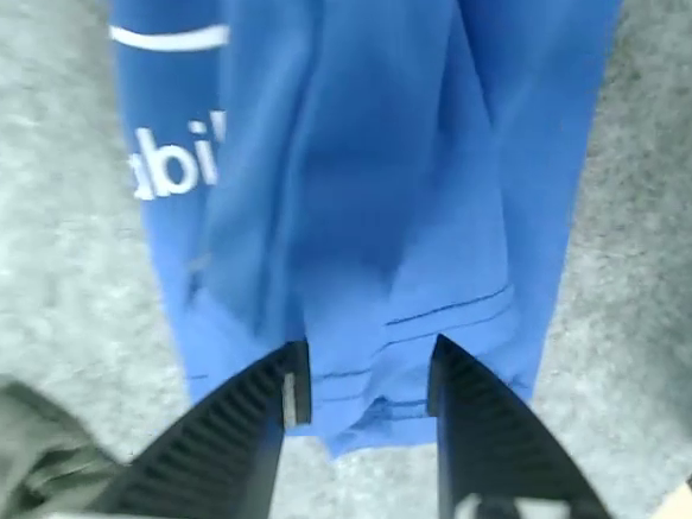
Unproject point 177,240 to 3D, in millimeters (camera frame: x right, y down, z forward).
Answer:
(-51, -6, 163)

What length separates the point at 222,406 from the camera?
0.105 m

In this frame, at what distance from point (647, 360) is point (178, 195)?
159mm

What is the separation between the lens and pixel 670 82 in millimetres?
149

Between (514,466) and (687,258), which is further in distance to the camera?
(687,258)

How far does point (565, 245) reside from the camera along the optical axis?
0.165 meters

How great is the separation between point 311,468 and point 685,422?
0.134 meters

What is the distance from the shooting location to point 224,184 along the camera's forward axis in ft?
0.493

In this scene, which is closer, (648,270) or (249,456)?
(249,456)

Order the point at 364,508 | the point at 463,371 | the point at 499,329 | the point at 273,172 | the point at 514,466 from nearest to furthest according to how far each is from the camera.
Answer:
the point at 514,466
the point at 463,371
the point at 273,172
the point at 499,329
the point at 364,508

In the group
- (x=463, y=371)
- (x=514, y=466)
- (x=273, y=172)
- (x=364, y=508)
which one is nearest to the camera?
(x=514, y=466)

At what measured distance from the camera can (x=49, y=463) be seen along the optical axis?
194 mm

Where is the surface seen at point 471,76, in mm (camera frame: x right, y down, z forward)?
(32, -47, 139)

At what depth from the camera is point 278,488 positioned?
210 millimetres

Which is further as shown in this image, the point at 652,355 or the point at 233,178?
the point at 652,355

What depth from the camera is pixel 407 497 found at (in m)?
0.207

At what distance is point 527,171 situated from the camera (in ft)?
0.508

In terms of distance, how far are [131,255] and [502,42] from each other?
129 millimetres

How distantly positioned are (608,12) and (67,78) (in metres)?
0.149

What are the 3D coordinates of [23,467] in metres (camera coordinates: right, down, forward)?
(-0.117, 0.075, 0.192)

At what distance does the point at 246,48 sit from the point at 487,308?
101 millimetres

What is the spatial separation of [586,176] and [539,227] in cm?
2.0

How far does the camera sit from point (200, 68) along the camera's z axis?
0.144 metres
